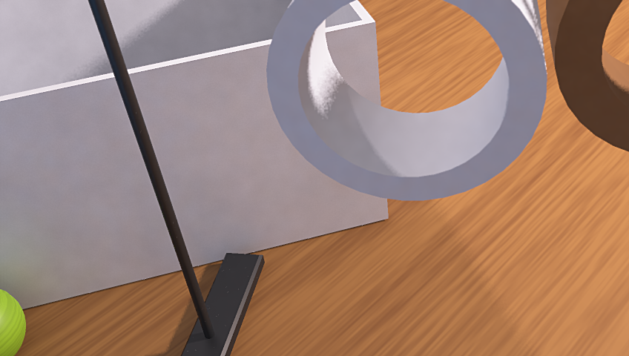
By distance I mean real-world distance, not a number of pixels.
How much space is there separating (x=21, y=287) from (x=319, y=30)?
0.335 metres

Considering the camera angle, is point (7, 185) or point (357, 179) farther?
point (7, 185)

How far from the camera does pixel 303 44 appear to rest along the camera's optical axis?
0.737 feet

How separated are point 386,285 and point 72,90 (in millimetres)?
251

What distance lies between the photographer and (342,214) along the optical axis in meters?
0.500

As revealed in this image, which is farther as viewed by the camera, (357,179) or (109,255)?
(109,255)

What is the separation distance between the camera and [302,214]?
1.609 ft

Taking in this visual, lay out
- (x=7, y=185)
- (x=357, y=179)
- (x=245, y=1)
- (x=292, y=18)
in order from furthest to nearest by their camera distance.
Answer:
1. (x=245, y=1)
2. (x=7, y=185)
3. (x=357, y=179)
4. (x=292, y=18)

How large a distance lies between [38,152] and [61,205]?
4.4 cm

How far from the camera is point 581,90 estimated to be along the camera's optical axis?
0.867 ft

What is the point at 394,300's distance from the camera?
44.6 centimetres

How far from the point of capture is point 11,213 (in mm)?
431

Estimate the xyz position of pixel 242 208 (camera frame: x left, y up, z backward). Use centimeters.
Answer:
(5.4, -2.3, -47.3)

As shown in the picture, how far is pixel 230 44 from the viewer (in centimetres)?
70.8

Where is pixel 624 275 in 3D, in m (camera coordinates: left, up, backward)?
(-0.216, -0.068, -0.439)

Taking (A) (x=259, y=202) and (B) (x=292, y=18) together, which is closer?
(B) (x=292, y=18)

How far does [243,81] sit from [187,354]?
0.183m

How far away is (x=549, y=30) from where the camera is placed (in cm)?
28.2

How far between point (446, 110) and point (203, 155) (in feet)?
0.688

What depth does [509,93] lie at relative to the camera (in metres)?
0.218

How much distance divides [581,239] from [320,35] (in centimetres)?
30.5

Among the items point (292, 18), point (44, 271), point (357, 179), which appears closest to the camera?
point (292, 18)

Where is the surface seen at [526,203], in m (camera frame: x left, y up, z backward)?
(-0.171, -0.021, -0.510)
